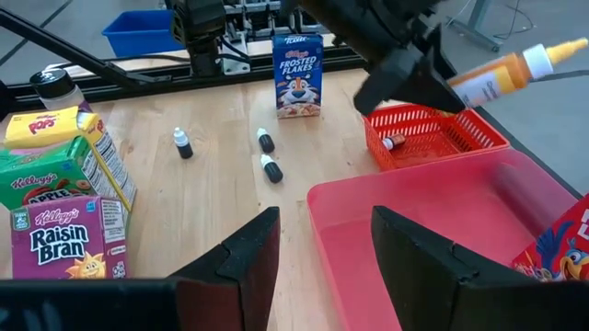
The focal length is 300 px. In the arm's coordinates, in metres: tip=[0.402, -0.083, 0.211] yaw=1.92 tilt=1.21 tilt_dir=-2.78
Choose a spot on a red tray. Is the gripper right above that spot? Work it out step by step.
Red tray: at (485, 198)
Spot straight below the gripper: below the image
Gap right in the image ~ 0.218 m
Gap up in the image ~ 0.181 m
Image right, in the arm's axes = (cos(yaw), sin(yaw)) = (cos(1.92), sin(1.92)) = (-0.342, 0.940)
Image up, in the arm's axes = (-sin(yaw), cos(yaw)) = (-0.940, -0.342)
Move = gap right * image right + gap up * image up = 0.218 * (-0.342, 0.940) + 0.181 * (-0.940, -0.342) = (-0.245, 0.143) m
Goal = tip + move = (0.402, -0.083) + (-0.245, 0.143) = (0.157, 0.060) m
Length of the move = sqrt((-0.245)**2 + 0.143**2) = 0.284 m
Lined up (within 0.02 m)? 0.284 >= 0.02, so no
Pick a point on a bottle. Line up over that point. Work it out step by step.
Bottle: at (502, 76)
Spot straight below the gripper: below the image
Gap right in the image ~ 0.173 m
Gap up in the image ~ 0.184 m
Image right, in the arm's axes = (cos(yaw), sin(yaw)) = (cos(1.92), sin(1.92)) = (-0.342, 0.940)
Image up, in the arm's axes = (-sin(yaw), cos(yaw)) = (-0.940, -0.342)
Move = gap right * image right + gap up * image up = 0.173 * (-0.342, 0.940) + 0.184 * (-0.940, -0.342) = (-0.232, 0.100) m
Goal = tip + move = (0.402, -0.083) + (-0.232, 0.100) = (0.170, 0.017) m
Length of the move = sqrt((-0.232)**2 + 0.100**2) = 0.253 m
Already lined up (within 0.02 m)? 0.253 >= 0.02, so no
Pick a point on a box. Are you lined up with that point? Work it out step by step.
Box: at (297, 49)
Spot straight below the gripper: below the image
Gap right in the image ~ -0.011 m
Gap up in the image ~ 0.354 m
Image right, in the arm's axes = (cos(yaw), sin(yaw)) = (cos(1.92), sin(1.92)) = (-0.342, 0.940)
Image up, in the arm's axes = (-sin(yaw), cos(yaw)) = (-0.940, -0.342)
Move = gap right * image right + gap up * image up = -0.011 * (-0.342, 0.940) + 0.354 * (-0.940, -0.342) = (-0.329, -0.131) m
Goal = tip + move = (0.402, -0.083) + (-0.329, -0.131) = (0.073, -0.214) m
Length of the move = sqrt((-0.329)**2 + (-0.131)**2) = 0.354 m
Lined up (within 0.02 m)? 0.354 >= 0.02, so no
